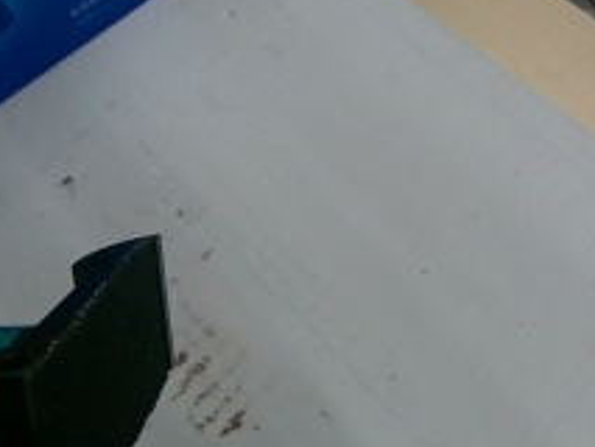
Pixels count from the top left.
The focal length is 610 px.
Q: By what amount is the point at (141, 213) deeper than the point at (456, 350) (cm)?
A: 5 centimeters.
Q: is the point at (210, 356) more distant from the lens than the point at (191, 135)
Write 1 for yes and 0 for no.
A: 0
Q: Estimate the distance that separates the point at (210, 356) and the point at (325, 227). I need it in cm.
A: 10 centimeters.
Q: What's the range from the camera to the point at (325, 227) (cm)?
A: 35 centimeters.
Q: Determine whether the point at (498, 406) is positioned at a distance of less than 60 centimeters from the camera. Write 1 for yes and 0 for no.
A: 1
Q: How far is the point at (191, 135) located from the point at (498, 406) (cm)?
A: 24 centimeters.
Q: The point at (308, 392) — depth (cm)?
A: 32 centimeters.
